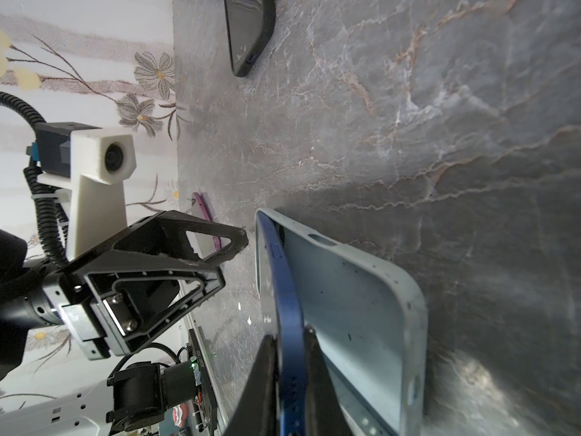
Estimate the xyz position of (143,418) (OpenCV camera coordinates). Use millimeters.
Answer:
(-233, 297, 401)

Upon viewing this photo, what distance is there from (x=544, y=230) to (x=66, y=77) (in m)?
0.775

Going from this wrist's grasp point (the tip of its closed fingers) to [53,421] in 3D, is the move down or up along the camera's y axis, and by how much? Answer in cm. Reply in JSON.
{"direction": "down", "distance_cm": 22.0}

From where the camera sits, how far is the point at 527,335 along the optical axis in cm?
7.3

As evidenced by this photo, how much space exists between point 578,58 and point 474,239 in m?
0.050

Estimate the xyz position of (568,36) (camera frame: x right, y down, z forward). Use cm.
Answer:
(7.0, -4.3, 6.0)

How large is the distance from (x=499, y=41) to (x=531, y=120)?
2.5 cm

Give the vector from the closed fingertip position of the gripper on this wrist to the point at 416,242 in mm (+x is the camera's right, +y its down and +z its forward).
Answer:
(52, -38, 4)

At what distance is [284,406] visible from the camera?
0.232 ft

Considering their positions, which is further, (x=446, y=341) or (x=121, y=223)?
(x=121, y=223)

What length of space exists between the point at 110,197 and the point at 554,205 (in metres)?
0.243

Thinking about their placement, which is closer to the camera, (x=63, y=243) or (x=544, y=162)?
(x=544, y=162)

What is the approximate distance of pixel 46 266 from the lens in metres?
0.199

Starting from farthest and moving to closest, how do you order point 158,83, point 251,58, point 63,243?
1. point 158,83
2. point 251,58
3. point 63,243

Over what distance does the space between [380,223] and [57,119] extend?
72.5cm

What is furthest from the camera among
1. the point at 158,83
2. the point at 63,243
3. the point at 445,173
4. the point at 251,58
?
the point at 158,83

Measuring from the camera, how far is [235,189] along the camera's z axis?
0.274 meters

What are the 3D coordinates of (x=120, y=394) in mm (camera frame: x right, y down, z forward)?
(-277, 268, 409)

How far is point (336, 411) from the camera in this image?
0.205 ft

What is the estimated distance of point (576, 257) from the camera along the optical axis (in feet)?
0.208

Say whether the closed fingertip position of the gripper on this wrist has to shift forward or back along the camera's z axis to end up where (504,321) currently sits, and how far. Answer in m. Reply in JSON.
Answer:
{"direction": "back", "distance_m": 0.018}

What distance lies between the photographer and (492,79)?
0.074 m

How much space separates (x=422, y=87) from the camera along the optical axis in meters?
0.092

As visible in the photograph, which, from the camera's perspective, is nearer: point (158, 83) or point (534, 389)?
point (534, 389)

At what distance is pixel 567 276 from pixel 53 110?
2.571 feet

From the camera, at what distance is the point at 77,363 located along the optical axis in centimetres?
66.7

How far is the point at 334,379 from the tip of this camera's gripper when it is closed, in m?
0.046
